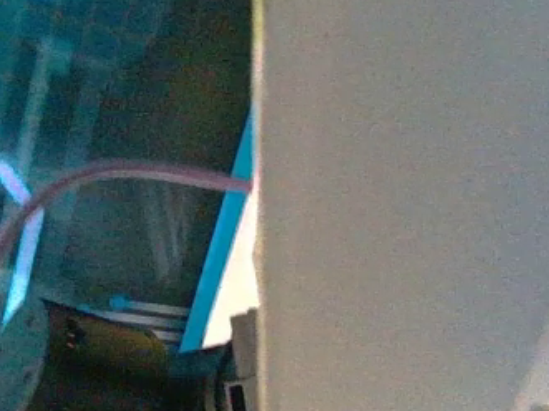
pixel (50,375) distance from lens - 24.8 centimeters
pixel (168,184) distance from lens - 78.4 centimeters
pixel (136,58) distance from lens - 72.2 centimeters
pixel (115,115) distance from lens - 73.3 centimeters
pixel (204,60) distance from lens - 75.0 centimeters
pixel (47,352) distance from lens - 24.9 centimeters
